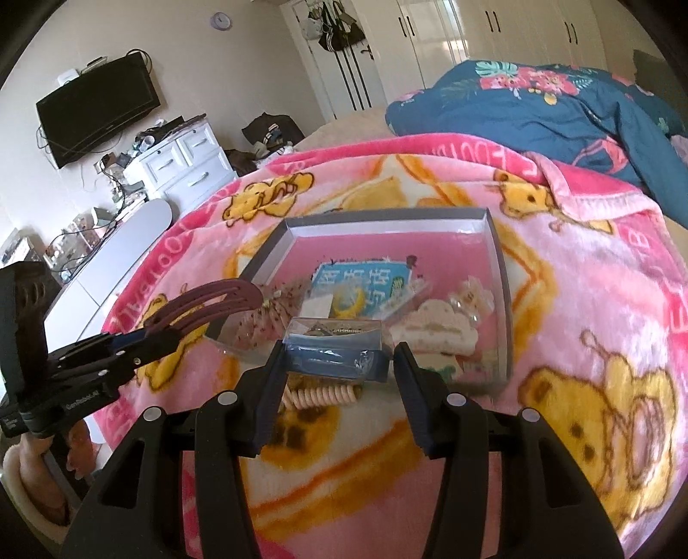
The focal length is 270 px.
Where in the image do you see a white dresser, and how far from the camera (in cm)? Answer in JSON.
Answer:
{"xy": [184, 164], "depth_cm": 117.5}

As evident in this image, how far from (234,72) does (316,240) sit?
7.671 ft

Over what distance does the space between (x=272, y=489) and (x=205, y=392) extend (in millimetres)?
140

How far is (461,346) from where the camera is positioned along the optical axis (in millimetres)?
194

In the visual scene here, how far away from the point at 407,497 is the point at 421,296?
0.560 ft

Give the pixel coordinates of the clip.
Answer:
(206, 300)

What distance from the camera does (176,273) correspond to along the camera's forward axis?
0.463m

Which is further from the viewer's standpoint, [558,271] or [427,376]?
[558,271]

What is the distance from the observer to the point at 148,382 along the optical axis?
265 mm

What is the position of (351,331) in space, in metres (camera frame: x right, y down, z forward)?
(0.004, 0.020, 0.108)

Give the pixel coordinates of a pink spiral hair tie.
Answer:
(323,396)

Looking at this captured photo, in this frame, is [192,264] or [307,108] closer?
[192,264]

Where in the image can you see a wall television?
(99, 112)

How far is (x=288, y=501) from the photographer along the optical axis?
0.497 ft

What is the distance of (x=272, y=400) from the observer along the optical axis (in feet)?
0.290

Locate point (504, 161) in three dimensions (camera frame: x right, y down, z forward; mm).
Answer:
(278, -208, 356)

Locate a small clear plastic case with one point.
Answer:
[336, 343]

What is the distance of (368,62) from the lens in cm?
218.3

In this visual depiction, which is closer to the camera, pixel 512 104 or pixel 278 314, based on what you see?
pixel 278 314

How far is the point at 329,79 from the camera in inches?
99.10

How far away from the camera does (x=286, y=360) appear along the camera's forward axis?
0.108 meters

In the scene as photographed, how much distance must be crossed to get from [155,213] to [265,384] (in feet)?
4.387
